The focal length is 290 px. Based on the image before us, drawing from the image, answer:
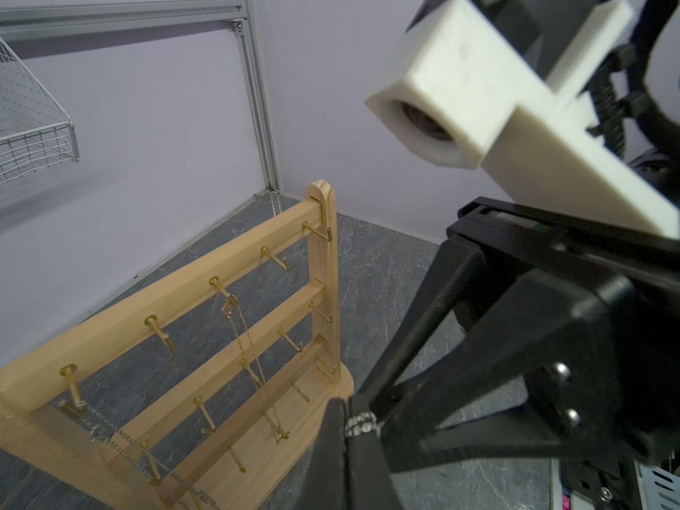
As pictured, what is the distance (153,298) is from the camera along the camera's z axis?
17.3 centimetres

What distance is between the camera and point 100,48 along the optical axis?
0.45m

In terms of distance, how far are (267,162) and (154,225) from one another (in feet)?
1.13

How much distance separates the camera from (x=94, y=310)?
518 mm

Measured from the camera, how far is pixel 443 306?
0.333ft

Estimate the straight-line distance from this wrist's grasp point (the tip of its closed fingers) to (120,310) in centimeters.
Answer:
14.4

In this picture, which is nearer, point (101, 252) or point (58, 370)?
point (58, 370)

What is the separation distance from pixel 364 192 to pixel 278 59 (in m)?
0.36

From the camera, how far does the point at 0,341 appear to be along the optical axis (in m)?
0.44

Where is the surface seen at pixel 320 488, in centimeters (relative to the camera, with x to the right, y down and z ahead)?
(-0.4, 4.7, 6.1)

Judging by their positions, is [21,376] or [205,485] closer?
[21,376]

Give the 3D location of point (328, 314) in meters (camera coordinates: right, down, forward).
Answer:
(-0.012, 0.062, 0.321)

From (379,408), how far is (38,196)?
0.61 meters

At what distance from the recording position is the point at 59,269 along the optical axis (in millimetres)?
487

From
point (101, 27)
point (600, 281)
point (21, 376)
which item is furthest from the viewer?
point (101, 27)

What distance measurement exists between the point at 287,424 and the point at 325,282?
7.57 inches

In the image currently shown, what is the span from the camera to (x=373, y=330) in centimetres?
48.0

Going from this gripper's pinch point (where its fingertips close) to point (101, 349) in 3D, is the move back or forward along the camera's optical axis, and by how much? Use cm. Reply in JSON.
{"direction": "forward", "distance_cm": 6.4}

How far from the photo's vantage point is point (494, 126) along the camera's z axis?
64mm

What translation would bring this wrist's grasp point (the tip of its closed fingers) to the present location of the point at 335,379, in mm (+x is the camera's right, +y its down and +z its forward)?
(-6, 110, 300)

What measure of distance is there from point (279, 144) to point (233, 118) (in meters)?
0.14

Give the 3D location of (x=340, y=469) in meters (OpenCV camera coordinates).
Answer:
(0.000, 0.046, 0.066)

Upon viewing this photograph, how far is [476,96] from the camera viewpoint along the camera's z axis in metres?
0.06

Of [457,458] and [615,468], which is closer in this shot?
[457,458]

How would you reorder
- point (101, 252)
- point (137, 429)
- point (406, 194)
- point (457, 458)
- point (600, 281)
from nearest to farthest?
point (600, 281), point (457, 458), point (137, 429), point (101, 252), point (406, 194)

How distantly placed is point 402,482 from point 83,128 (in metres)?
0.67

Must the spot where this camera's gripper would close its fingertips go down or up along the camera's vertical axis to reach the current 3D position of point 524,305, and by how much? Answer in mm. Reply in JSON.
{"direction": "up", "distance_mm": 36}
